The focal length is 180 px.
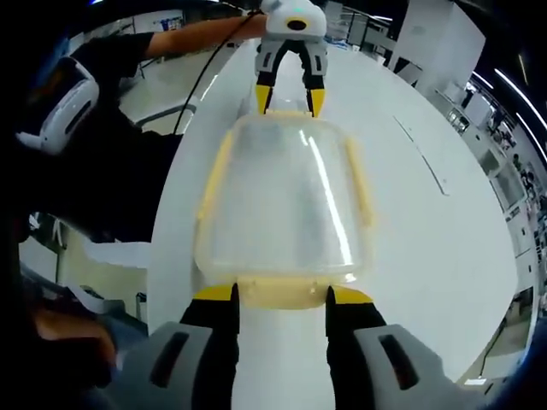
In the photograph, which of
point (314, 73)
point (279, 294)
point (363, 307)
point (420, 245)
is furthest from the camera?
point (420, 245)

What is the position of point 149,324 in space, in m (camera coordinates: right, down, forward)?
(-0.167, 0.145, 0.143)

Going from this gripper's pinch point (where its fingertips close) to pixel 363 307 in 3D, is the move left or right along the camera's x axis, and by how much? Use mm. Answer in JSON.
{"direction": "right", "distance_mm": 31}

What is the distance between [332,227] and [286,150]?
127mm

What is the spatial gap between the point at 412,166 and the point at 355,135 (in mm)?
151

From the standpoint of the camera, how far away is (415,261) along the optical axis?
0.710 feet

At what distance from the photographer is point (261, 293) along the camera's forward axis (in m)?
0.113

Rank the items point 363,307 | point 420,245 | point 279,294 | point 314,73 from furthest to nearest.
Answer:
point 420,245
point 314,73
point 279,294
point 363,307

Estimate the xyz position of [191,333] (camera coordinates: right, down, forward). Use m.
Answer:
(-0.036, 0.050, 0.053)

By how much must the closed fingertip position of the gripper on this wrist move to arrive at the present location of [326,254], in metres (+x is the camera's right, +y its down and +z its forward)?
(0.036, -0.006, 0.060)

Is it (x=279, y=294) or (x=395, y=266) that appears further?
(x=395, y=266)

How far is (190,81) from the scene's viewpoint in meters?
2.038

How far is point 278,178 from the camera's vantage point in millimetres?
233

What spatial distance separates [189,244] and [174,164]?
152mm

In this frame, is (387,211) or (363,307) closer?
(363,307)

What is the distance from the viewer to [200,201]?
235 millimetres

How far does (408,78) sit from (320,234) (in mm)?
2121

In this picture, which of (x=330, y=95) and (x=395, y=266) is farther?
(x=330, y=95)

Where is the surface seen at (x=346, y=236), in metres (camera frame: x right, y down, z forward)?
(0.074, 0.032, 0.201)

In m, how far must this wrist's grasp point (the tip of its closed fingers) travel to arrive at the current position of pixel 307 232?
0.079

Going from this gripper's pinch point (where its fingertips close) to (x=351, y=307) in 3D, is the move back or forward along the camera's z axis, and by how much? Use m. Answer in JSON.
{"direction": "back", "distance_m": 0.049}

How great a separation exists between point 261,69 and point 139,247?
37.1cm

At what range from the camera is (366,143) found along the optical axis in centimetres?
33.7

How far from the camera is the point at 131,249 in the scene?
0.257 meters

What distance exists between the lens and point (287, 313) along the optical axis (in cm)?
17.7

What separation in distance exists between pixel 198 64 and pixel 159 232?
13.674 feet

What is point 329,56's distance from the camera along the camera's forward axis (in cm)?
79.9
